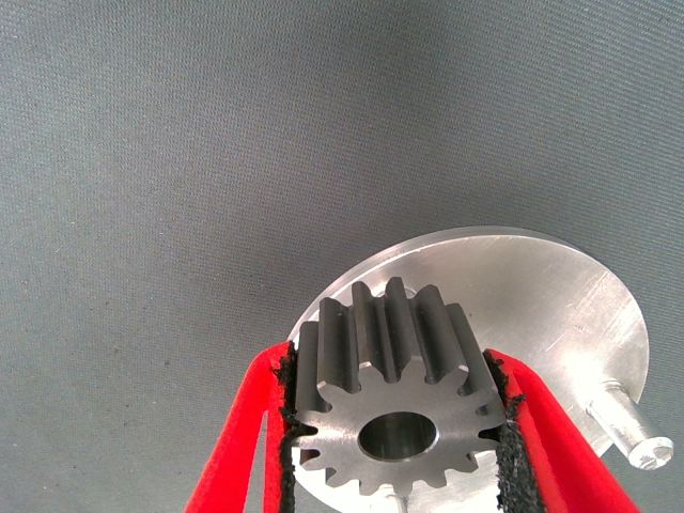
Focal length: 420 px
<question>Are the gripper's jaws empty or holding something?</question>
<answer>Holding something</answer>
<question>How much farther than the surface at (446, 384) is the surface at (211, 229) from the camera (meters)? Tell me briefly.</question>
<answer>By about 0.046 m.</answer>
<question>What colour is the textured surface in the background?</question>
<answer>The background surface is dark grey.</answer>
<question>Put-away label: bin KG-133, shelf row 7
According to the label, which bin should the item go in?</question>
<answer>KG-133</answer>
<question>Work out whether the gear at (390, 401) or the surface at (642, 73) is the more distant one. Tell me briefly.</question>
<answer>My answer is the surface at (642, 73).</answer>
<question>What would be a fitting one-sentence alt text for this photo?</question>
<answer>A toothed metal gear with a round central hole is seen above a circular metal plate with pins.</answer>
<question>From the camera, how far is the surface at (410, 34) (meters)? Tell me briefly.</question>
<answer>0.103 m.</answer>
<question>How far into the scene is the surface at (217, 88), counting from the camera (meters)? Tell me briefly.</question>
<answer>That's 0.104 m.</answer>
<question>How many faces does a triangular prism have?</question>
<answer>Five faces</answer>
